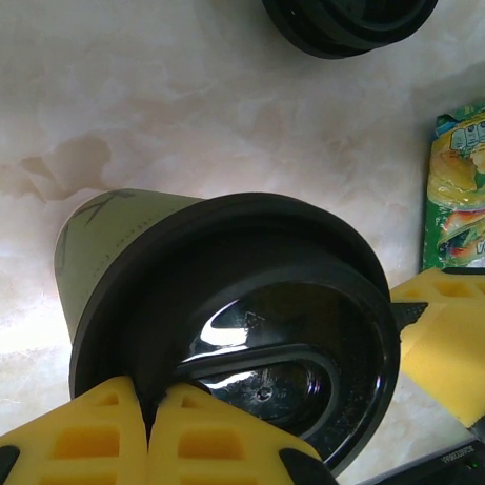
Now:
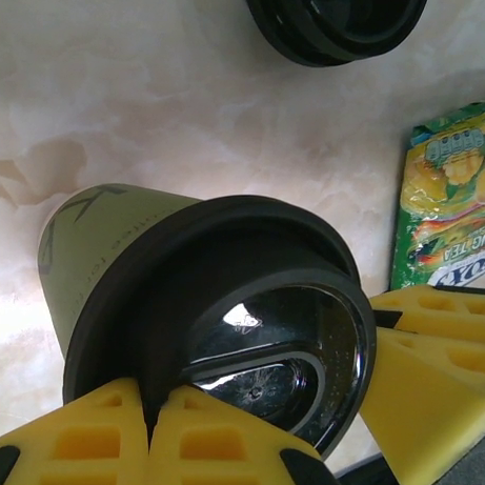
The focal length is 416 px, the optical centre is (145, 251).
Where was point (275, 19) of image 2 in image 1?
[289, 13]
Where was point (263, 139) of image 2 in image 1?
[283, 132]
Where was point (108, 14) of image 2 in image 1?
[129, 16]
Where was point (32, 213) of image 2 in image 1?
[59, 207]
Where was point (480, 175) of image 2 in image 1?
out of view
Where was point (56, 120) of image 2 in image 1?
[81, 118]
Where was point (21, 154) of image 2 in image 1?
[49, 151]
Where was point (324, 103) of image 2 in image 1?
[343, 96]
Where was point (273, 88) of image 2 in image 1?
[290, 83]
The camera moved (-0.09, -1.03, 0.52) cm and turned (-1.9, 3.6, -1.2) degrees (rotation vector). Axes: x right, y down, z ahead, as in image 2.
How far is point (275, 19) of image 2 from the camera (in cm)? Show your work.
Same point in image 1: (289, 13)
Lens distortion: small
With the camera's turn undone = (289, 13) rotated by (1.9, -3.6, 1.2) degrees = (268, 2)
Shift in y = 2 - 19 = -17 px
Pixels from centre = 2 - 251 = -249 px
Depth = (focal length * move down - pixels from centre * move ahead) / shift = (416 * (-1.03) - (-249) * 0.52) / (-17) = (-428.48 - (-129.48)) / (-17) = -299 / (-17) = 17.6 cm
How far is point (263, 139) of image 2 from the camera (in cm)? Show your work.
Same point in image 1: (283, 132)
Lens distortion: small
With the camera's turn undone = (283, 132) rotated by (1.9, -3.6, 1.2) degrees = (258, 122)
Shift in y = 122 - 139 = -17 px
Pixels from centre = 122 - 251 = -129 px
Depth = (focal length * move down - pixels from centre * move ahead) / shift = (416 * (-1.03) - (-129) * 0.52) / (-17) = (-428.48 - (-67.08)) / (-17) = -361.4 / (-17) = 21.3 cm
